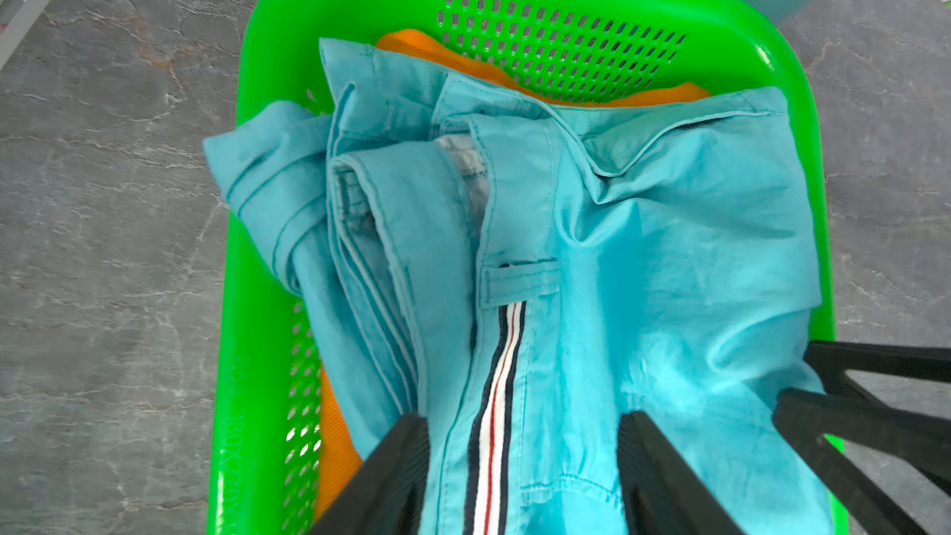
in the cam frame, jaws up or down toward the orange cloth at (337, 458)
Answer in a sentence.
The answer is down.
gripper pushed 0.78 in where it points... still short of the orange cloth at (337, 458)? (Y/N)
Y.
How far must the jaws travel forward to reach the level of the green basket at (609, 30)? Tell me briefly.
About 5.7 in, forward only.
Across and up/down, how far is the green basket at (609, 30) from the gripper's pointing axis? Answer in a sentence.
It's 1.8 in right and 3.4 in up.
